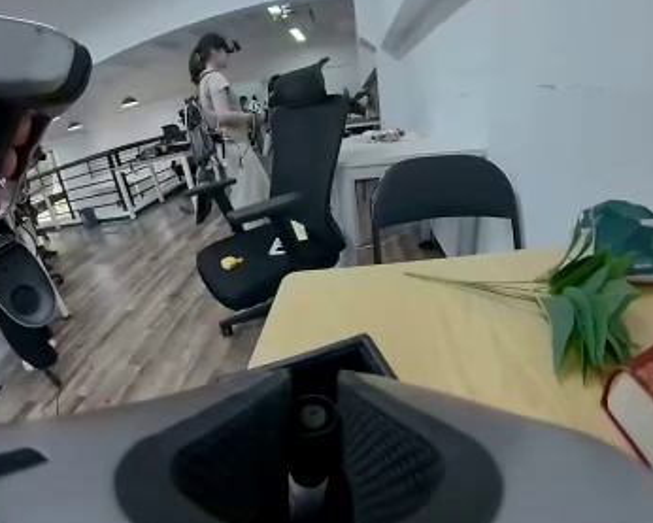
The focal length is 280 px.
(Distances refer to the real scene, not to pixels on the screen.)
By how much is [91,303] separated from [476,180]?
2571 millimetres

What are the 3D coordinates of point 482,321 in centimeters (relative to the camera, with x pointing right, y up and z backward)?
(18.0, -7.2, -30.8)

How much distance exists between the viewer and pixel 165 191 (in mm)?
4383

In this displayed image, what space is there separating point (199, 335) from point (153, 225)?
8.312 ft

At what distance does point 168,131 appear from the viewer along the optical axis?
12.374 feet

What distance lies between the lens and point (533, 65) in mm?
557

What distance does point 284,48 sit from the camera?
368.1cm

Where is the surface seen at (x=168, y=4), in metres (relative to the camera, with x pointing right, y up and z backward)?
(-1.755, 2.830, -2.189)

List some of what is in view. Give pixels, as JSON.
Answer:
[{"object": "marker", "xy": [312, 423]}]

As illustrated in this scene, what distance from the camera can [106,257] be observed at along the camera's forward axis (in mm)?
2578

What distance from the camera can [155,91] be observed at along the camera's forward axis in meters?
3.86

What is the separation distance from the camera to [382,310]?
0.36 meters

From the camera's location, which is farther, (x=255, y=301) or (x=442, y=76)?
(x=442, y=76)

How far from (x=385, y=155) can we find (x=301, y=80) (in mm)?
466

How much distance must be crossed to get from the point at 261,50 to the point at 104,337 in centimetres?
440.5

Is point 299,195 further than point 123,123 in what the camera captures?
No

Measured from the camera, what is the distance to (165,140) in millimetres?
3392

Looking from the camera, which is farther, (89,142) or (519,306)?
(89,142)
